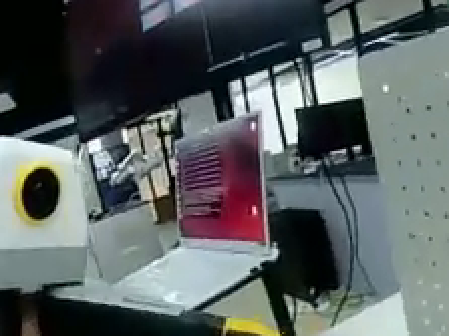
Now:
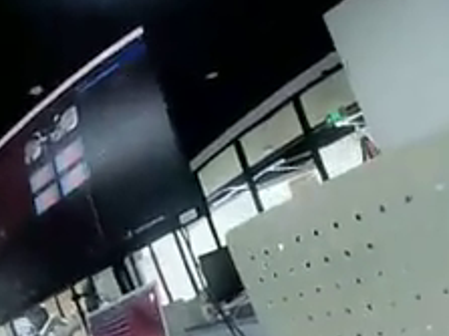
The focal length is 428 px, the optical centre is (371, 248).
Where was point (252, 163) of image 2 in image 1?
[365, 31]
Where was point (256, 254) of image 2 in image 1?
[391, 88]
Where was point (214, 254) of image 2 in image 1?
[311, 109]
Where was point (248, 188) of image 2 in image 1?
[356, 54]
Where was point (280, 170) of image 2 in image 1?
[393, 42]
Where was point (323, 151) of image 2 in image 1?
[440, 32]
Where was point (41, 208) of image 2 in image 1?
[147, 24]
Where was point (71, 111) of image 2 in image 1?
out of view
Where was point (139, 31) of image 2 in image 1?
out of view
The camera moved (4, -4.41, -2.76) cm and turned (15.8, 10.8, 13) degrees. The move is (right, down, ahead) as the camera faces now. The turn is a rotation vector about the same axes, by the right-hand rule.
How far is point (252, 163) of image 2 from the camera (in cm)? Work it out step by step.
Match in image 1: (365, 31)
Lens distortion: too large to triangulate
Depth ≈ 473.1 cm
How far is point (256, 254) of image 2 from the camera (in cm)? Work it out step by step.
Match in image 1: (391, 88)
Lens distortion: too large to triangulate
Depth ≈ 44.3 cm
